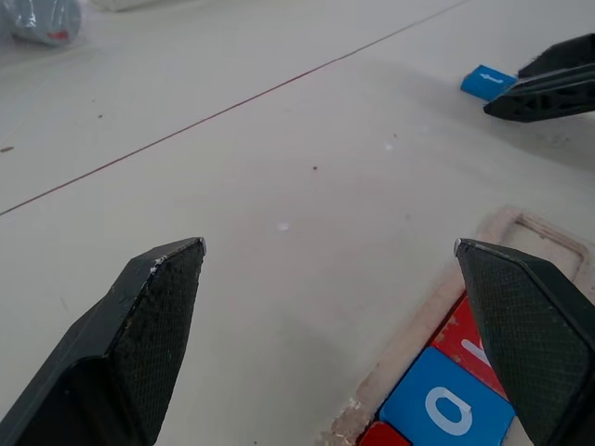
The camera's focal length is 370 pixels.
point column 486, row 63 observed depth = 32 centimetres
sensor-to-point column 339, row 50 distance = 32 centimetres
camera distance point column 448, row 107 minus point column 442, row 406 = 15 centimetres
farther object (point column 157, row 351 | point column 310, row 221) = point column 310, row 221
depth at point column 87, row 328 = 6 centimetres
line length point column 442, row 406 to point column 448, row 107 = 22 centimetres
